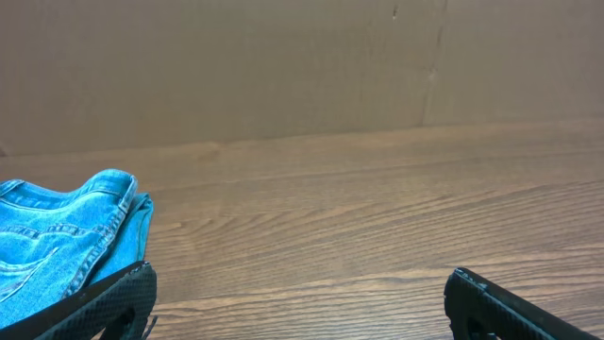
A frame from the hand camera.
(1) For this image, determine the depth of pixel (x=343, y=318).
Solution: About 27.1 centimetres.
(2) From where this photo was taken, how far away is pixel (x=151, y=20)?
Solution: 48.2 centimetres, roughly.
(3) Give a pixel on the plain brown wall, and its distance along the optical axis in centimeters.
Solution: (x=282, y=65), 55.2 centimetres
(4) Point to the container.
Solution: I'd need a view that shows the container, and this one doesn't.
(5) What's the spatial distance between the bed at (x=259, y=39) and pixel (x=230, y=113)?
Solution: I'd need a view that shows the bed, and this one doesn't.
